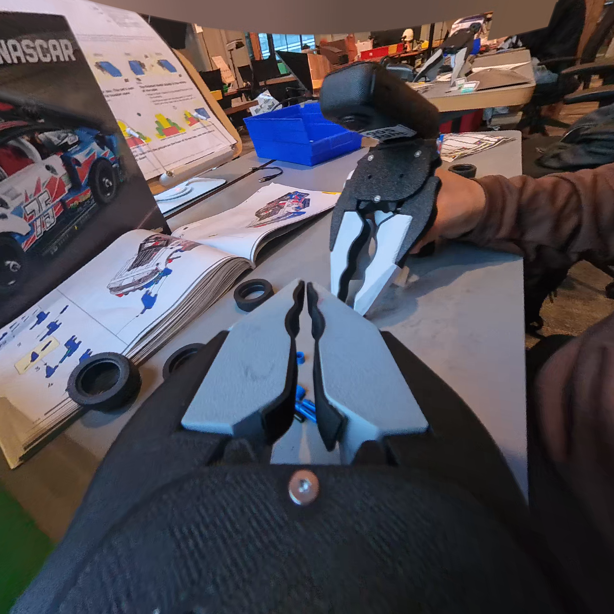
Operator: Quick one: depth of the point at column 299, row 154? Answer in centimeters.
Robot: 65.7 centimeters
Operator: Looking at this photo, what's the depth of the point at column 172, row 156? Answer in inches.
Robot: 19.5 inches
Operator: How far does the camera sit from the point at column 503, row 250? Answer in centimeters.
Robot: 28.6 centimeters
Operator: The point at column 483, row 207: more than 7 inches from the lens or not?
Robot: yes
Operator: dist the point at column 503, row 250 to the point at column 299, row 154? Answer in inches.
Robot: 21.6 inches
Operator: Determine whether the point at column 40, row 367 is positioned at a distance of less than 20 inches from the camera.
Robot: yes
